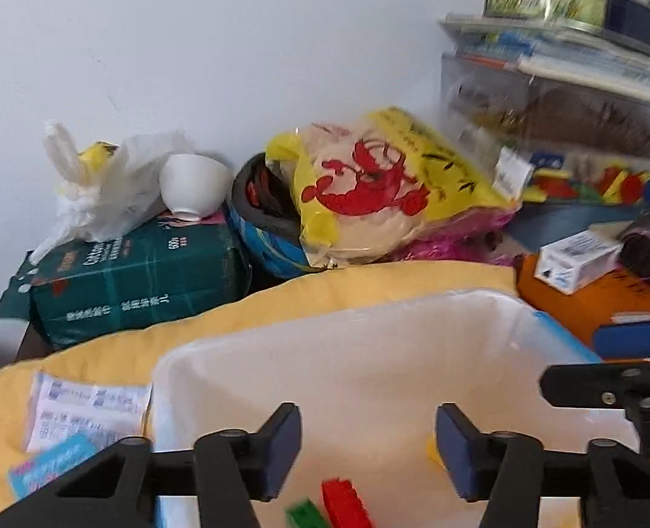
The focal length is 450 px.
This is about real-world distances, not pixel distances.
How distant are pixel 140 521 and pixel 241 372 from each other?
0.749 ft

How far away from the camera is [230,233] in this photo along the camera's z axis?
52.7cm

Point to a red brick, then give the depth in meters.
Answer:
[347,508], 0.289 meters

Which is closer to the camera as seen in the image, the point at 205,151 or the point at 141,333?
the point at 141,333

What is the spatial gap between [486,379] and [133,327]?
38.5 centimetres

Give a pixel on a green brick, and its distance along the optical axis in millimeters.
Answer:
(308, 517), 286 millimeters

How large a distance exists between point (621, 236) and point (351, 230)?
331 millimetres

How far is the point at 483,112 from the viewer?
0.523 meters

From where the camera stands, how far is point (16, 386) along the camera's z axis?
34.9cm

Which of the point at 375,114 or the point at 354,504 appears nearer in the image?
the point at 354,504

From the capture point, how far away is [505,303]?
1.047 feet

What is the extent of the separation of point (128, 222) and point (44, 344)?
18.6 centimetres

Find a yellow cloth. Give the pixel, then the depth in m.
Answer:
[308,299], 0.464 m

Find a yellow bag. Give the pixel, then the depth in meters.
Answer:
[381, 185], 0.457 meters

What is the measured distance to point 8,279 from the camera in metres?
0.594

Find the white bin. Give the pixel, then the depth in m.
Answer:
(344, 365), 0.312 m

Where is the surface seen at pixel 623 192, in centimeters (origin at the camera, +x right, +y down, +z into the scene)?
(38.7, -10.5, 49.3)

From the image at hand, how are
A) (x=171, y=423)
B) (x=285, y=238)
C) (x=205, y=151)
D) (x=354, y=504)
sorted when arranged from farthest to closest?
(x=205, y=151) → (x=285, y=238) → (x=354, y=504) → (x=171, y=423)

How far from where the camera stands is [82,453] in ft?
0.915

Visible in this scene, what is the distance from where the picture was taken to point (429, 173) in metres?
0.481

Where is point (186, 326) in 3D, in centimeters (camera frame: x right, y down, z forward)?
(-14.1, 6.1, 44.1)

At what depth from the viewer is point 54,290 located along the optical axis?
1.464ft
